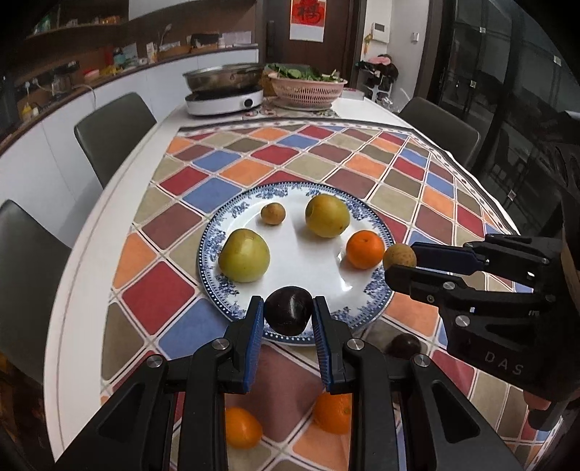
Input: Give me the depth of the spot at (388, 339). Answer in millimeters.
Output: 181 mm
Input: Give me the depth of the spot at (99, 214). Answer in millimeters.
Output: 279 mm
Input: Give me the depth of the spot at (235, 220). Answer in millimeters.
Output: 261 mm
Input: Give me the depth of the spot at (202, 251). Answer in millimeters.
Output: 223 mm
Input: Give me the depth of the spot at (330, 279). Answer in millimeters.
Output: 219 mm
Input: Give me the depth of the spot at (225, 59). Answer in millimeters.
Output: 1180 mm
